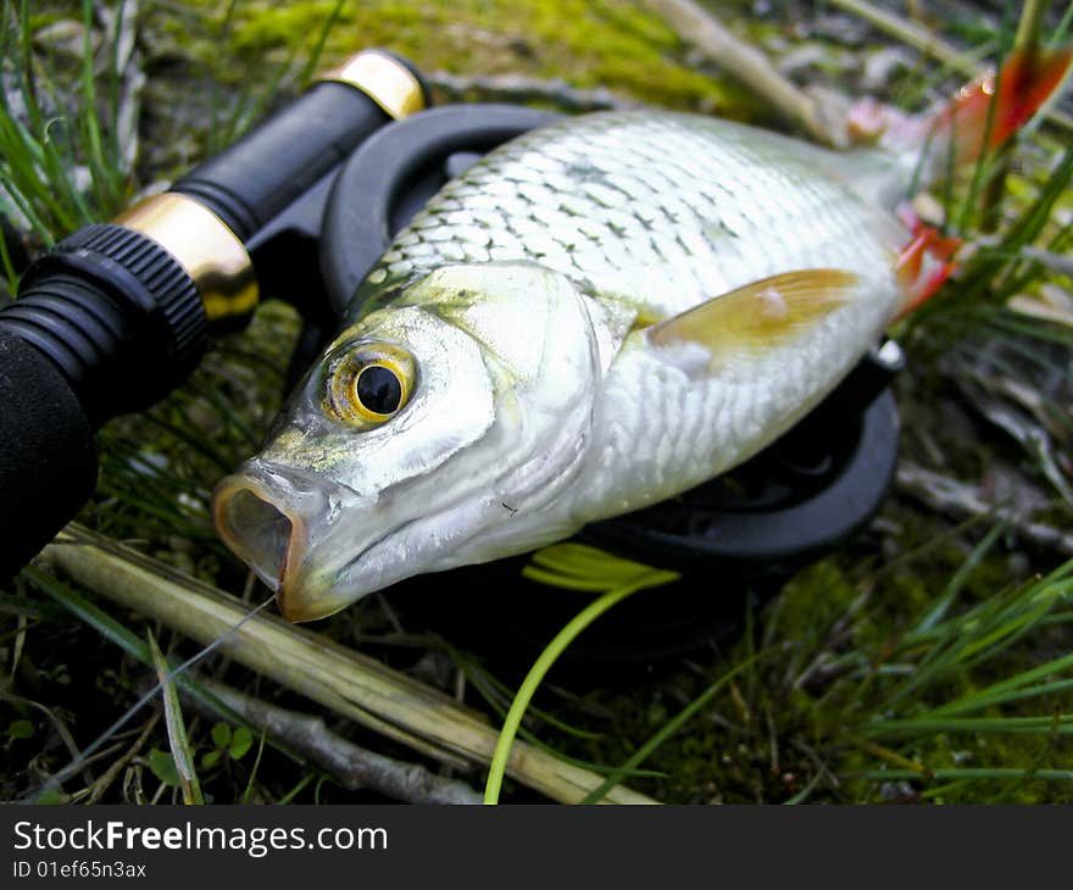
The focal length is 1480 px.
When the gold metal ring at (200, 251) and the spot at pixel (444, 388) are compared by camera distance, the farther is the gold metal ring at (200, 251).
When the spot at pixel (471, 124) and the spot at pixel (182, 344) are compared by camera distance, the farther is the spot at pixel (471, 124).
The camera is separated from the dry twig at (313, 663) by 19 centimeters.
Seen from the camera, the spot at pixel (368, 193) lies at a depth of 20 centimeters.
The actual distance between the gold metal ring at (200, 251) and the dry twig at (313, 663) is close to 5 centimeters.
